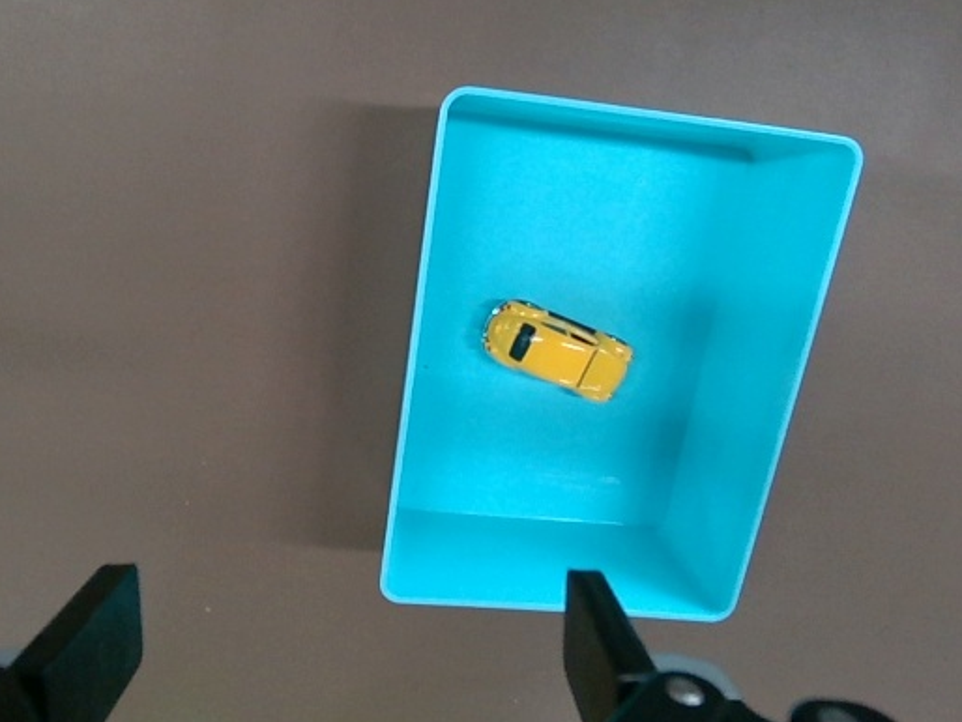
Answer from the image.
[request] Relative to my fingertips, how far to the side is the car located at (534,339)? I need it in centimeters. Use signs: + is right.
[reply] 10.0
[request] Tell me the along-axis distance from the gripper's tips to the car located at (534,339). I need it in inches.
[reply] 13.1
